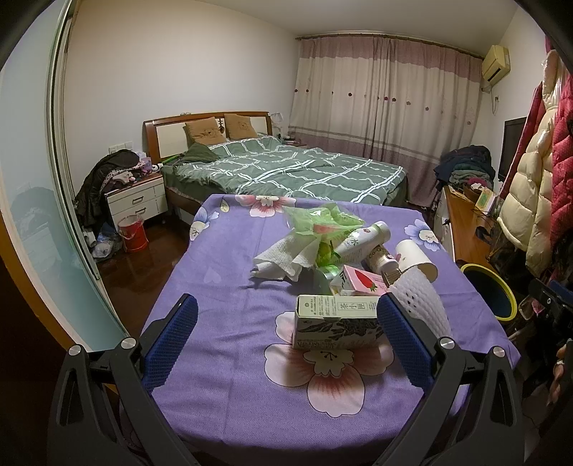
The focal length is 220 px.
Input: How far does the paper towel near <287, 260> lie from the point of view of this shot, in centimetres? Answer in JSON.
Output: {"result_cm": 39.5}
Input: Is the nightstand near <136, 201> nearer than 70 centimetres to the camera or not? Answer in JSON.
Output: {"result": false}
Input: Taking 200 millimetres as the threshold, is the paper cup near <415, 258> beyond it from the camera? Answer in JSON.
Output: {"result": true}
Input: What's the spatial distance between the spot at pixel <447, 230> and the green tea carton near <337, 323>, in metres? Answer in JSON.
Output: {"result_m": 1.307}
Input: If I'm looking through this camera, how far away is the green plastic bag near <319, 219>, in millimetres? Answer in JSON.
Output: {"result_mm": 424}
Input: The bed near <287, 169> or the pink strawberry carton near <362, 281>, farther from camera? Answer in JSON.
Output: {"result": "bed"}
